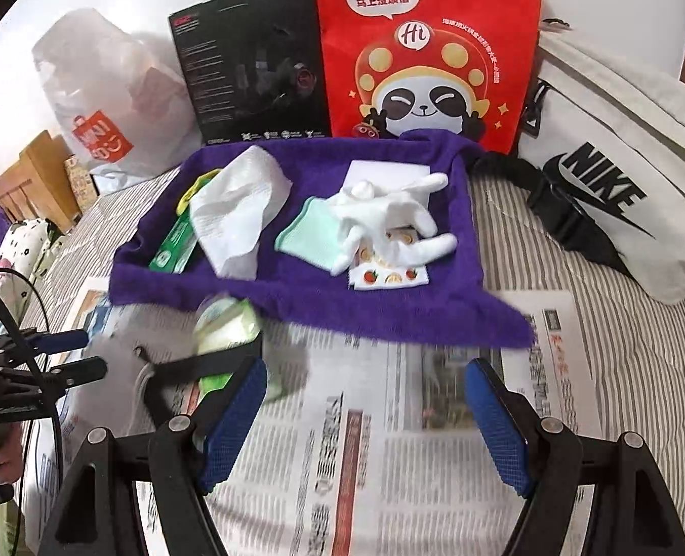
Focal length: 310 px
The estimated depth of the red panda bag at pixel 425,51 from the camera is 25.2 cm.
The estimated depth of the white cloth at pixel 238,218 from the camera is 28.0 cm.
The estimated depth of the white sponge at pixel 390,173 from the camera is 28.4 cm.
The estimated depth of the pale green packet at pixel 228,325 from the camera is 21.6 cm.
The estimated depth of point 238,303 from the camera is 22.1 cm.
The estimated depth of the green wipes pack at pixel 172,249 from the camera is 28.9 cm.
